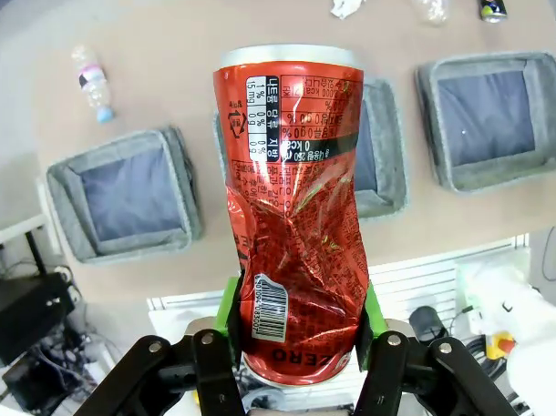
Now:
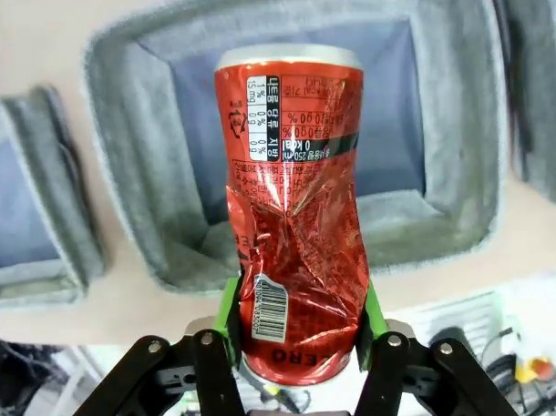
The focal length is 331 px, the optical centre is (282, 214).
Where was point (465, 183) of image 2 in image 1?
[397, 183]
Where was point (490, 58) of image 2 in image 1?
[396, 120]
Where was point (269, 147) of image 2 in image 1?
moved
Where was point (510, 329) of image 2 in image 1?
[471, 306]
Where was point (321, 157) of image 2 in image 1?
moved
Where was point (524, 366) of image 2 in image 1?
[492, 344]
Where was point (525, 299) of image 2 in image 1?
[480, 282]
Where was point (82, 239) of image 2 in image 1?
[192, 212]
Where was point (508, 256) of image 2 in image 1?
[441, 233]
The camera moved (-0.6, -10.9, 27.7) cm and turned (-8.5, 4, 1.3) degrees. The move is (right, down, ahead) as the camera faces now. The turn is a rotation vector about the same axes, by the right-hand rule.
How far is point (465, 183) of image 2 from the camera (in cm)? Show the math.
Match in image 1: (397, 183)
Lens distortion: too large to triangulate
Estimated depth ≈ 26.2 cm
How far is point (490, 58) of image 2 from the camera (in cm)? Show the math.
Match in image 1: (396, 120)
Lens distortion: too large to triangulate
Estimated depth ≈ 17.8 cm
